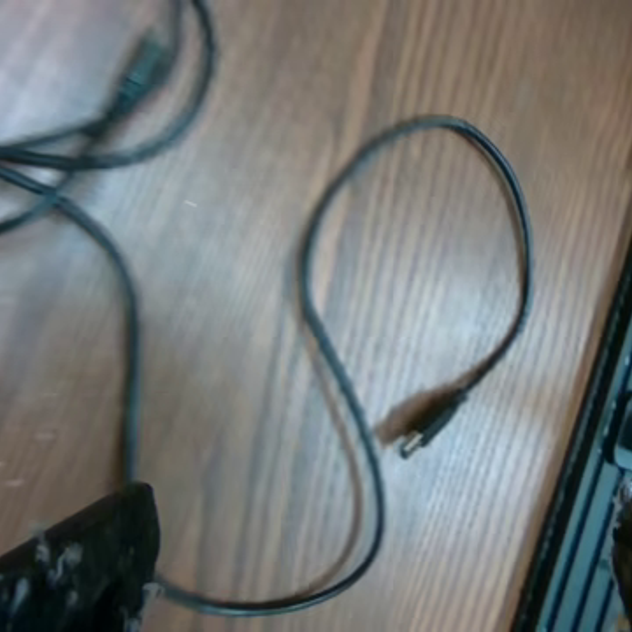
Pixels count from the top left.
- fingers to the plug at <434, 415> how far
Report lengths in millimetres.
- 206 millimeters
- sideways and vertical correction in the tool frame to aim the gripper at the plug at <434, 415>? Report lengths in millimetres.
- right 21 millimeters; down 106 millimeters
